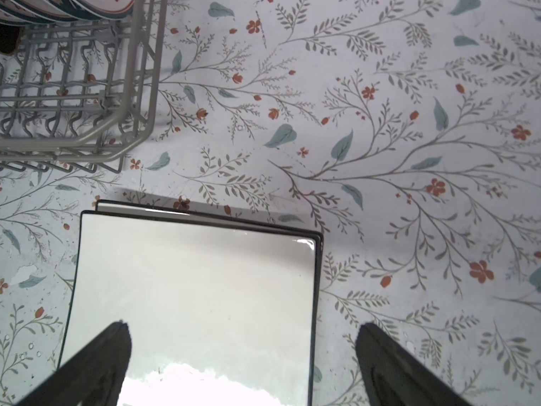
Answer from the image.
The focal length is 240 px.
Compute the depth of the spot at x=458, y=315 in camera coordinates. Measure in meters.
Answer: 0.225 m
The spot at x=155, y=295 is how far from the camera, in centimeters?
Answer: 20.0 cm
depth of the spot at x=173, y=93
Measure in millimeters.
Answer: 254 mm
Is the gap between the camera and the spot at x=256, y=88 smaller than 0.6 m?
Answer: Yes
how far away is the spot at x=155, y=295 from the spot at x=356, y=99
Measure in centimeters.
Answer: 26.1 cm
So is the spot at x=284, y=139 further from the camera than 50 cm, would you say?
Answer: No
